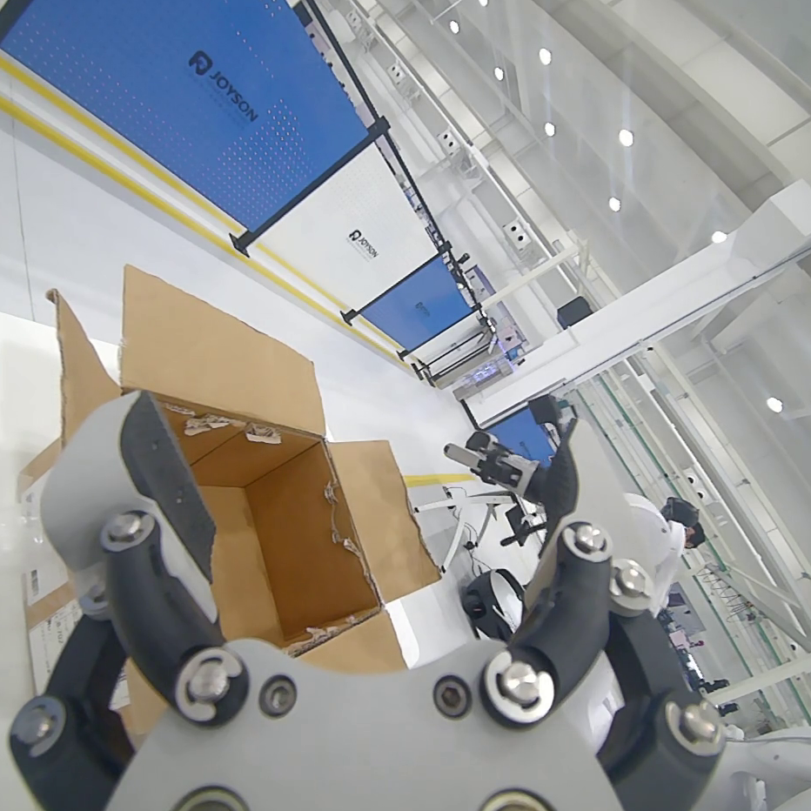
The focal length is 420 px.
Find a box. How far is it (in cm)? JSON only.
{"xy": [316, 542], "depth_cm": 54.5}
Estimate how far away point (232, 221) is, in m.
2.65
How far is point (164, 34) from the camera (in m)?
1.60
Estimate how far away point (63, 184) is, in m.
1.56
